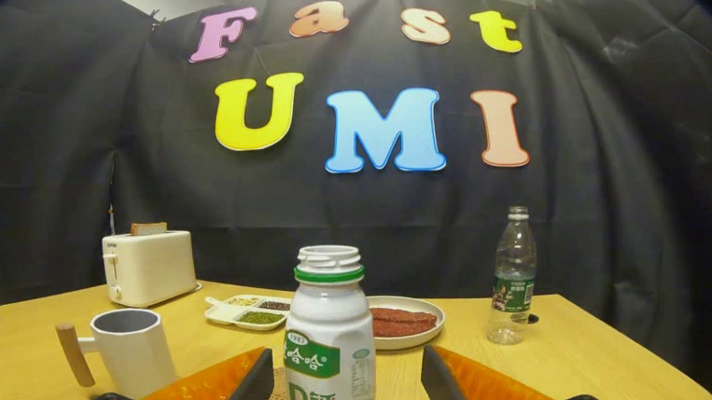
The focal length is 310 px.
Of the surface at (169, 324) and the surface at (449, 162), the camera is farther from the surface at (449, 162).
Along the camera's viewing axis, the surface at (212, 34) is 95.1 centimeters out.
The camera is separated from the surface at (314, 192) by 84.1 centimeters.
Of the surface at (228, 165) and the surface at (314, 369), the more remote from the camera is the surface at (228, 165).
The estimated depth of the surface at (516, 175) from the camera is 80.2 centimeters.
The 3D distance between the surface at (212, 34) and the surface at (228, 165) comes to 67.6 centimeters.
